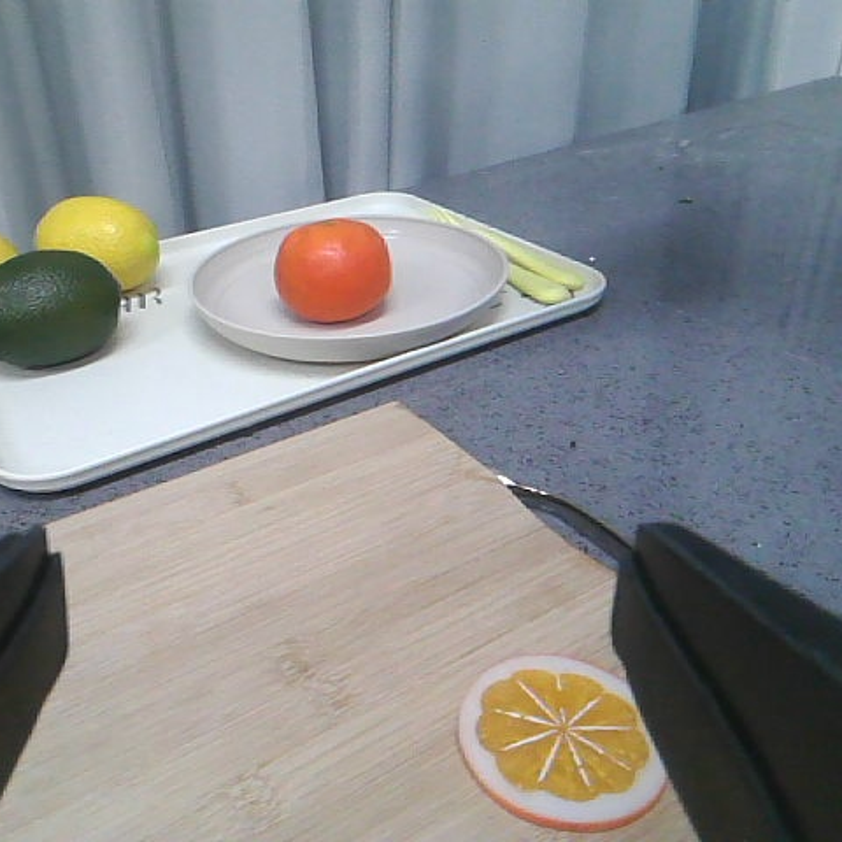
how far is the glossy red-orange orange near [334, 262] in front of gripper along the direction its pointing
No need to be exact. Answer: The glossy red-orange orange near [334, 262]: 38cm.
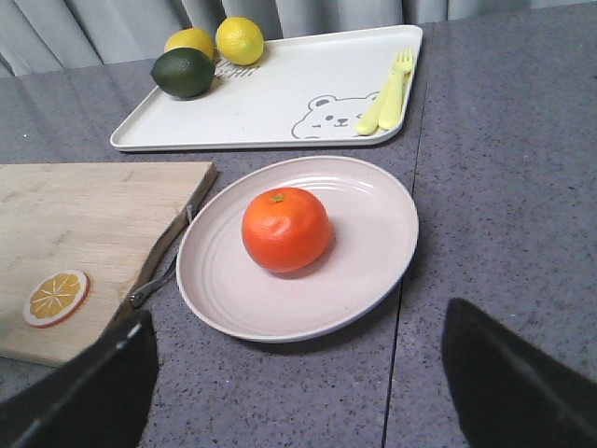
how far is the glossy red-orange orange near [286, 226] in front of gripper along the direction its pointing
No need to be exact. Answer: The glossy red-orange orange near [286, 226]: 21cm.
